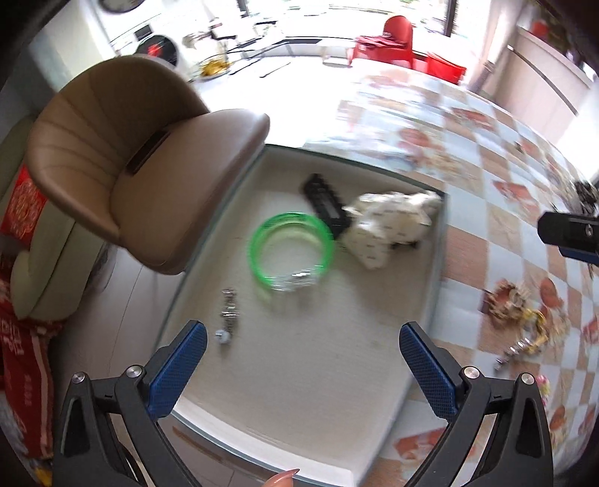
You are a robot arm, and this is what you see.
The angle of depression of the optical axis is 65 degrees.
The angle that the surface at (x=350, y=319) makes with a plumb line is 89 degrees.
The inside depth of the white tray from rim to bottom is 1.0 inches.
